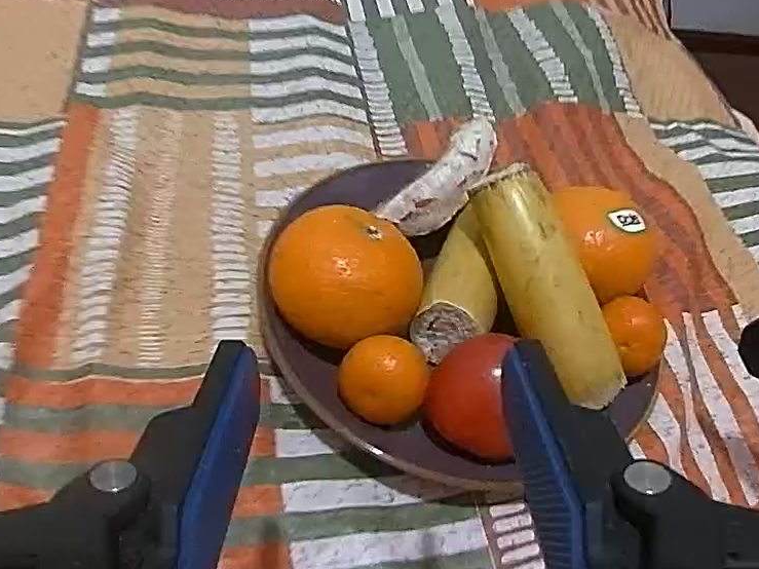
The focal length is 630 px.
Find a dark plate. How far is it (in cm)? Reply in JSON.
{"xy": [305, 366], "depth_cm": 24.0}
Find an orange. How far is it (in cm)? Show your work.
Location: (344, 277)
Edge pixels: (272, 297), (414, 251)
Span in the image = √((414 − 272)² + (297 − 251)²) = 149 px
Physical span ≈ 6.0 cm
Depth = focal length × physical span / span in the image = 630 × 6.0 / 149 = 25.4 cm
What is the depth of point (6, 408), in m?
0.215
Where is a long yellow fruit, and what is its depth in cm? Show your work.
Location: (549, 301)
Edge pixels: (509, 308), (584, 274)
Span in the image = √((584 − 509)² + (308 − 274)²) = 82 px
Physical span ≈ 3.3 cm
Depth = focal length × physical span / span in the image = 630 × 3.3 / 82 = 25.4 cm
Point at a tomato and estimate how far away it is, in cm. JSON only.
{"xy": [464, 388], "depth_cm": 21.8}
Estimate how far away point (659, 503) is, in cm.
7.0
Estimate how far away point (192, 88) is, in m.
0.396
